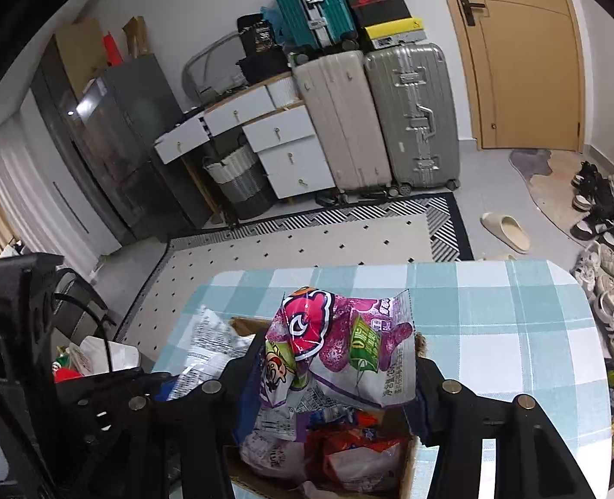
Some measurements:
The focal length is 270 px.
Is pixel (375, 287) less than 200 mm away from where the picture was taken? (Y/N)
N
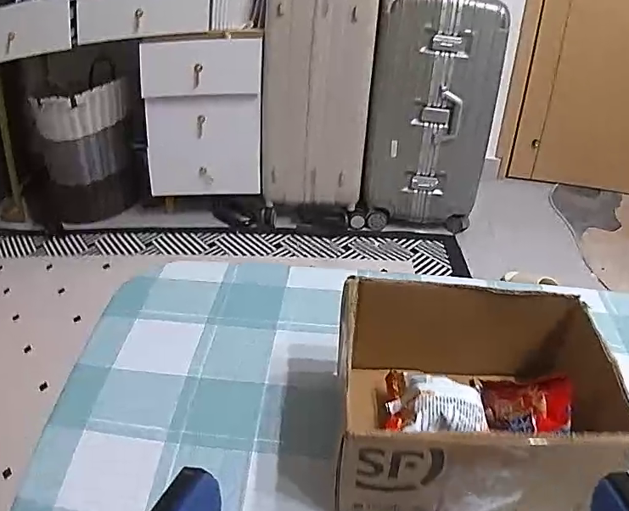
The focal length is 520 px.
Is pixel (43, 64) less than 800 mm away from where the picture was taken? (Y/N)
N
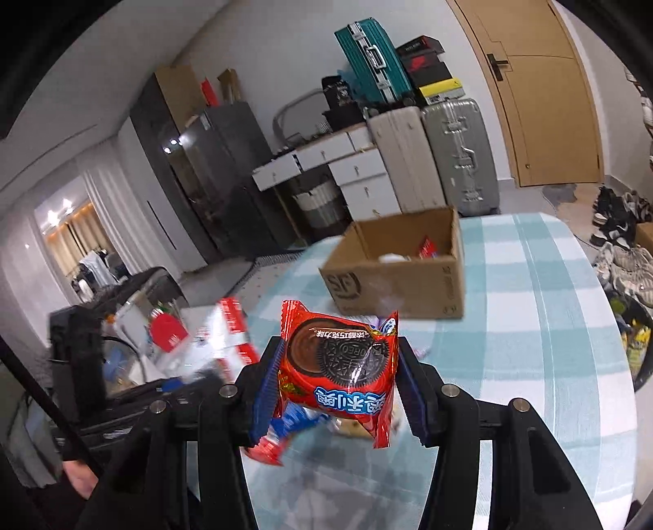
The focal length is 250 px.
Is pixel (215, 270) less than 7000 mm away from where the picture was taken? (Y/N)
Y
